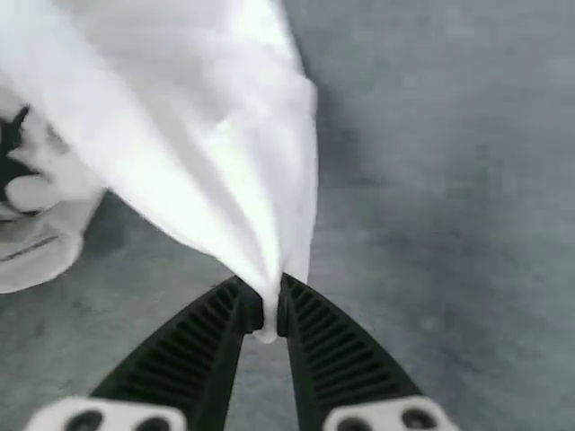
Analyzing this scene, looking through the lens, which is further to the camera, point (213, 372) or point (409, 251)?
point (409, 251)

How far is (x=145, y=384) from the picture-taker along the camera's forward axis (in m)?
0.083

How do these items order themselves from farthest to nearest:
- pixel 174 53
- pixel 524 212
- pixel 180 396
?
pixel 524 212, pixel 174 53, pixel 180 396

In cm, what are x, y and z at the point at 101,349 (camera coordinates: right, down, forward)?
(-11.5, 7.9, 24.1)

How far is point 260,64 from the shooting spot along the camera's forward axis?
19.9 centimetres

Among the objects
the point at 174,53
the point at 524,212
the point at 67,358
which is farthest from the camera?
the point at 524,212

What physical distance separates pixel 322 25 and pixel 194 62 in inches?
3.02

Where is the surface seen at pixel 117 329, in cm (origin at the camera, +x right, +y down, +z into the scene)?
(-10.6, 6.7, 24.0)

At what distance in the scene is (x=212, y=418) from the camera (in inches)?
3.29

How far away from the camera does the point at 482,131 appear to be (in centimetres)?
25.3

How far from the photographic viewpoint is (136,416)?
7.0 centimetres

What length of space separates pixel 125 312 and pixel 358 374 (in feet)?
0.624

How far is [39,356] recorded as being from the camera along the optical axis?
0.773 feet

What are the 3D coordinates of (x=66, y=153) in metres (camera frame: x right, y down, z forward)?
(-0.117, -0.031, 0.205)

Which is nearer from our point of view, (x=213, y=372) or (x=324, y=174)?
(x=213, y=372)

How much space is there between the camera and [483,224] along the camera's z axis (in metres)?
0.267

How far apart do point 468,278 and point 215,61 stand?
0.209 meters

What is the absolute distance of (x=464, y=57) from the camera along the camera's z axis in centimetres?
24.0

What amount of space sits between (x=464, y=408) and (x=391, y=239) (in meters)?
0.140

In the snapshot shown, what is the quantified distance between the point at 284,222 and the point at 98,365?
16.5 cm

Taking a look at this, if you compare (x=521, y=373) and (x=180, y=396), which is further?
(x=521, y=373)

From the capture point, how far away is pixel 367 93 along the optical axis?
23.6cm

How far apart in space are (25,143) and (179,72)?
8.9 cm
